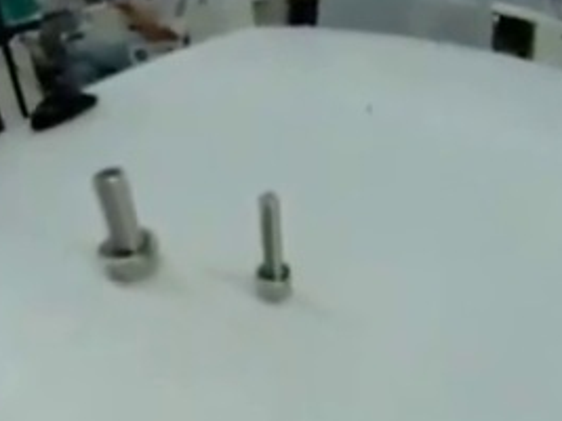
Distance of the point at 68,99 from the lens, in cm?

About 57.2 cm

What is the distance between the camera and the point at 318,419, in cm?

About 17.8 cm

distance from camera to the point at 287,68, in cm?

About 70.1 cm

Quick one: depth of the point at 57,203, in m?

About 0.358 m

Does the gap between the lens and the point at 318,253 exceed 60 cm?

No

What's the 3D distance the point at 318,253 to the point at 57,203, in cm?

About 23.4 cm

